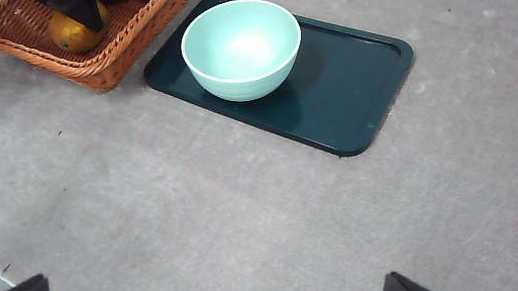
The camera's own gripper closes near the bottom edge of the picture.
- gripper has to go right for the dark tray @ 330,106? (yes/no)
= yes
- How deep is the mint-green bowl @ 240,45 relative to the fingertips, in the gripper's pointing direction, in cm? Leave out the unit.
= 42.3
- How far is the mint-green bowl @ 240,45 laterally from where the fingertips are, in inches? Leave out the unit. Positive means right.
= 1.1
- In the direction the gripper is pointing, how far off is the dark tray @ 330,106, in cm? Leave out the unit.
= 35.8
